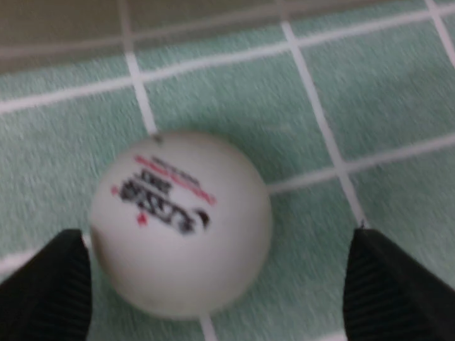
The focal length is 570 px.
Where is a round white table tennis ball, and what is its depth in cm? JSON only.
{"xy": [182, 221], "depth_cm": 10.8}
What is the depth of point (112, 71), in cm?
16.1
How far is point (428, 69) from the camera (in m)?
0.178
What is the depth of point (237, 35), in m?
0.171
